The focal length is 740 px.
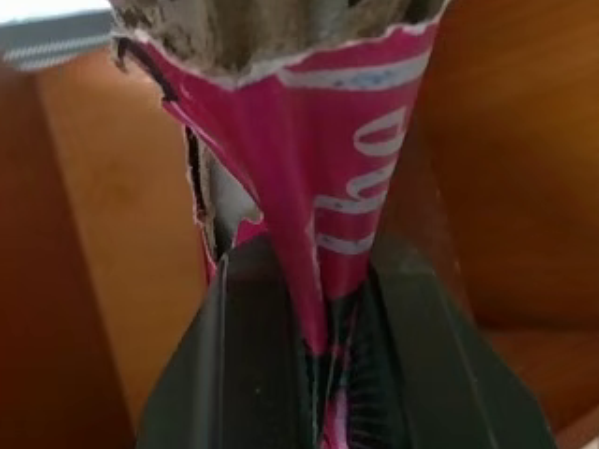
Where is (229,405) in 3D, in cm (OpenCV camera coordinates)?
(-0.6, 1.6, 6.4)

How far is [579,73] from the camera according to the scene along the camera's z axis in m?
0.293

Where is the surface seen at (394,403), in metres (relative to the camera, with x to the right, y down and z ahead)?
(0.008, 0.016, 0.067)

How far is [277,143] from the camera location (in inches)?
2.55

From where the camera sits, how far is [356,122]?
65 millimetres

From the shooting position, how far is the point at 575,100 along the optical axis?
0.298 meters

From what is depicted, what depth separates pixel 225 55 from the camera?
0.062 metres

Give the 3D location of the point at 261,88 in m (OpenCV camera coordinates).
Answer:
(-0.003, -0.012, 0.063)

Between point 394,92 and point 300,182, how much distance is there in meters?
0.011

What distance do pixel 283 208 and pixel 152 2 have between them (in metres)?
0.022

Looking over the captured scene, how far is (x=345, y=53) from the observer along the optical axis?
6.3 centimetres

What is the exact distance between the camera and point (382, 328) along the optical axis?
7.2 centimetres

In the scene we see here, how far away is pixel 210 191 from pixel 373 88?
1.16 inches

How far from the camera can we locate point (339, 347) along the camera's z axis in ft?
0.261

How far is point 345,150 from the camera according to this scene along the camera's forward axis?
66 millimetres

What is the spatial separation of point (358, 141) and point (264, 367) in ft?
0.072
